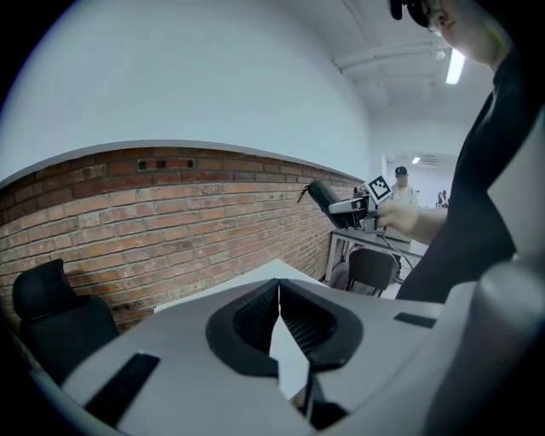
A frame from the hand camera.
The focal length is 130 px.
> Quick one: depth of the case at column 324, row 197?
Approximately 337 millimeters.
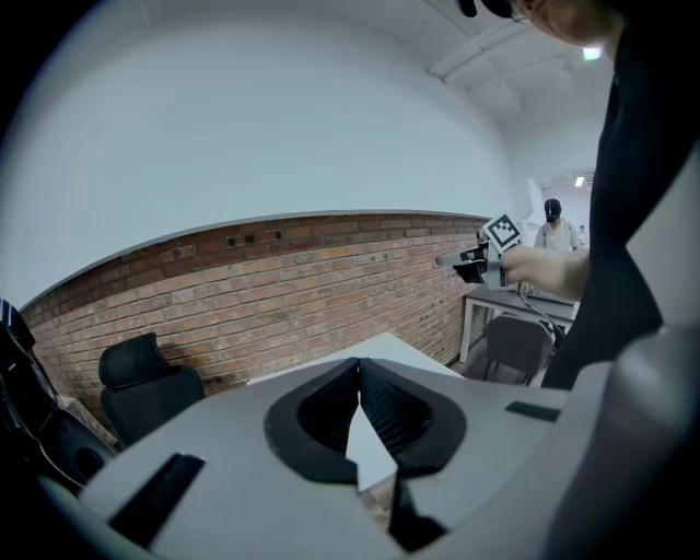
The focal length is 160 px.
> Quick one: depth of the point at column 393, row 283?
Approximately 958 millimeters.
